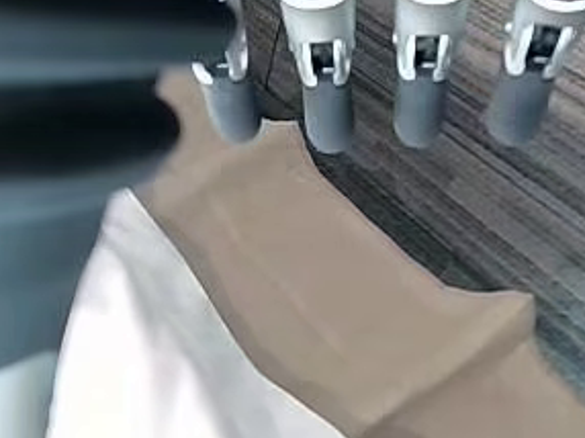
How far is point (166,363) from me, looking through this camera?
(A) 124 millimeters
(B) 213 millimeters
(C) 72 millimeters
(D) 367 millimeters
(D)
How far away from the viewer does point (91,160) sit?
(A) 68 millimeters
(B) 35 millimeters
(A)
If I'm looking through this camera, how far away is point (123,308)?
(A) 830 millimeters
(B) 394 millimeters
(B)
